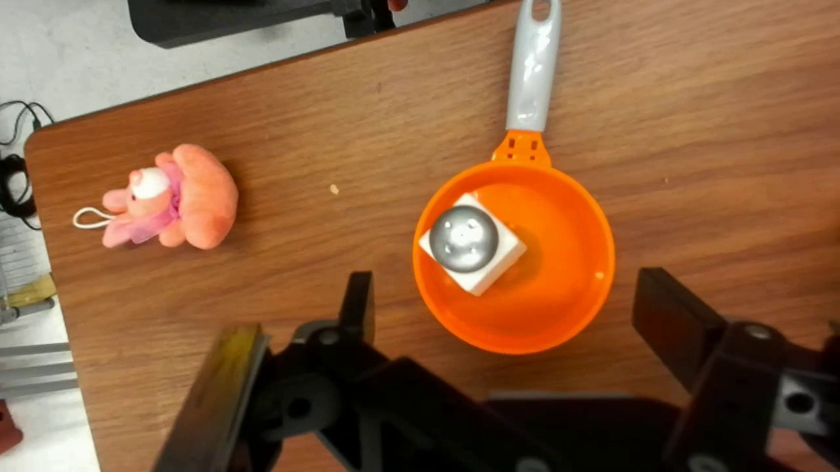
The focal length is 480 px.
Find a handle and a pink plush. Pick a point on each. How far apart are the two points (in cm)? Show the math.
Handle: at (538, 33), depth ≈ 20.9 cm
Pink plush: at (176, 202), depth ≈ 25.2 cm
Gap in the image plane ≈ 19.2 cm
Depth gap = 25.2 - 20.9 = 4.3 cm
Straight-line distance = √(gap in the image plane² + depth gap²) = √(19.2² + 4.3²) = 19.7 cm
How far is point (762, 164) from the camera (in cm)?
22.7
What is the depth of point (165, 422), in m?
0.290
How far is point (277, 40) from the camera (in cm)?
100.6
